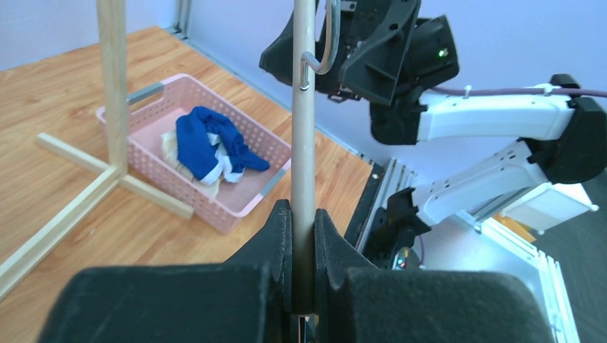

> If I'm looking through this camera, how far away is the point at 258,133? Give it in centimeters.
About 63.1 cm
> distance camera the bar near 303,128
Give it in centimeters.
About 13.0 cm
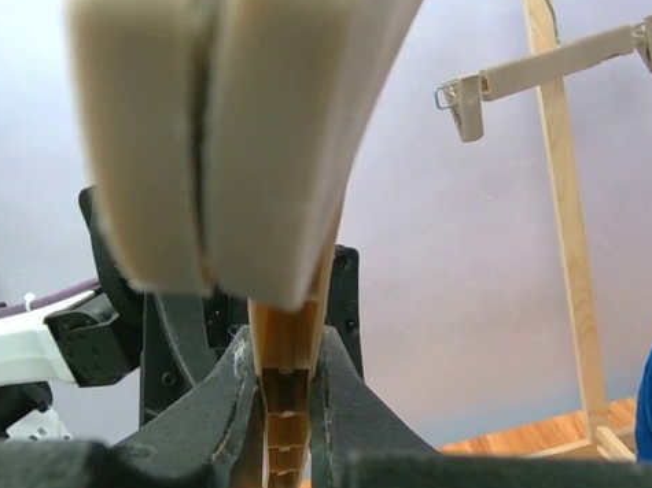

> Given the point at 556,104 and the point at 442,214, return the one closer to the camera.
The point at 556,104
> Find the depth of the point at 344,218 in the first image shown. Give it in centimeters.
About 67.5 cm
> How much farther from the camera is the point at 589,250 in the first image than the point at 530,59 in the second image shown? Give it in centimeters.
206.1 cm
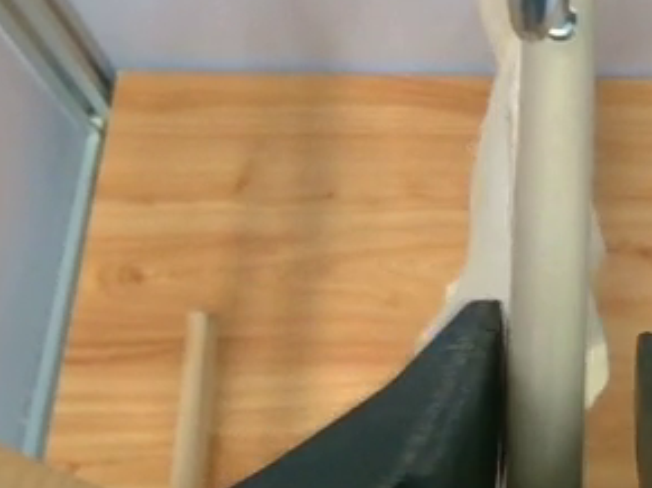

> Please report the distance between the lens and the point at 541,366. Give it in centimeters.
About 11.5 cm
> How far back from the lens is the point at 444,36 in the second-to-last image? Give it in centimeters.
About 69.7 cm
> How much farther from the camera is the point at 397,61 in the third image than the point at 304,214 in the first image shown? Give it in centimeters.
55.6 cm
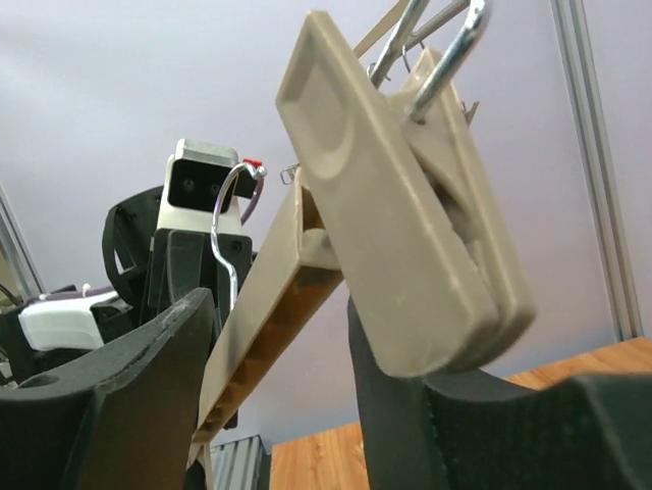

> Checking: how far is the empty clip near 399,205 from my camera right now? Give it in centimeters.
About 6.9 cm
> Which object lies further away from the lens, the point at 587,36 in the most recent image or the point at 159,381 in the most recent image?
The point at 587,36 in the most recent image
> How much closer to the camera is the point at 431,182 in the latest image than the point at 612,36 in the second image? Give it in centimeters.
47.8 cm
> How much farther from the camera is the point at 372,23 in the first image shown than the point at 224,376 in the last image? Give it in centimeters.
14.3 cm
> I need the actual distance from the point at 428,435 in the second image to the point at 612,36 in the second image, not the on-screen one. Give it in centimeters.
About 55.9 cm
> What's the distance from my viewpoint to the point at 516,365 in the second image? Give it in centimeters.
About 81.3 cm
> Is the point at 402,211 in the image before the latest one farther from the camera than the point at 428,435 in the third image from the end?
No
